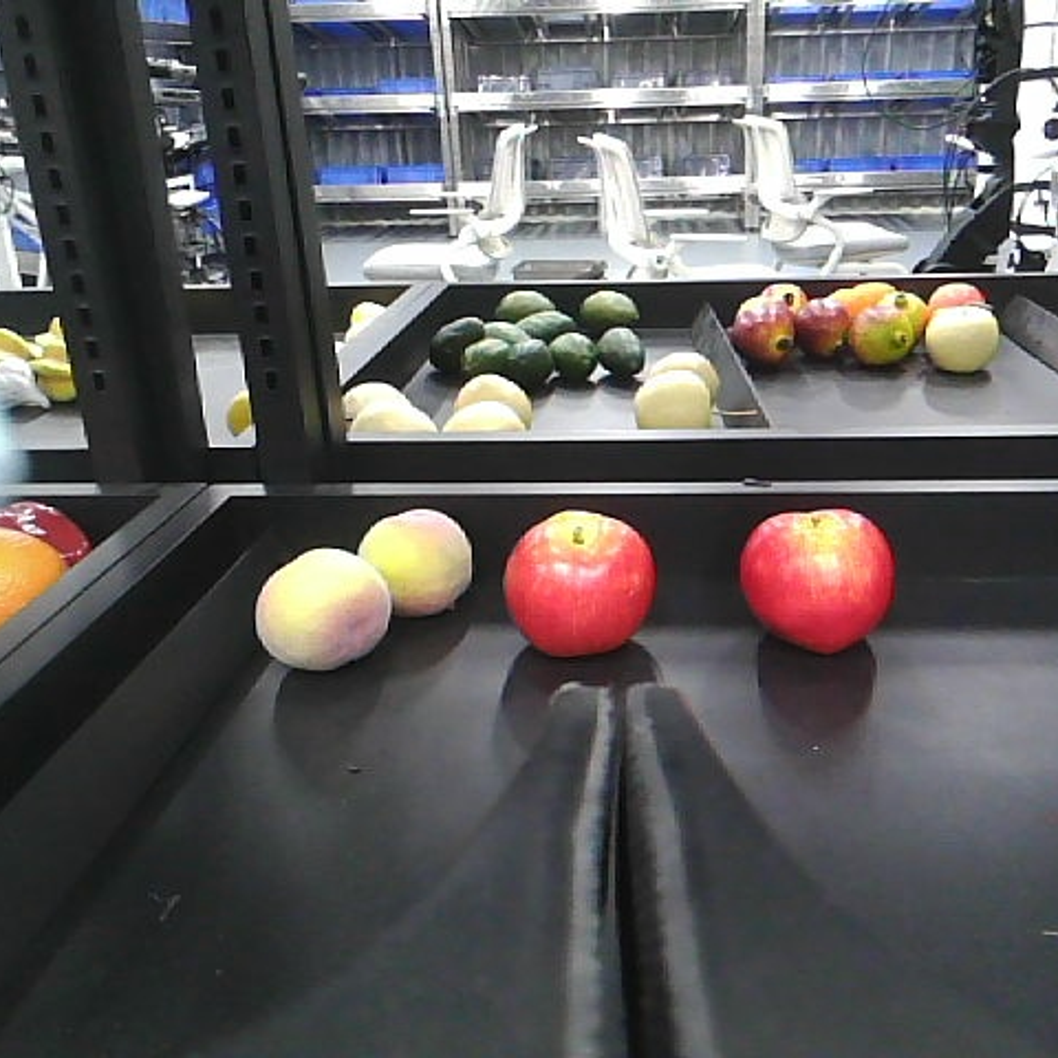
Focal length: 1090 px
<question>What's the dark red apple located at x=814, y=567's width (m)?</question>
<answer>0.096</answer>
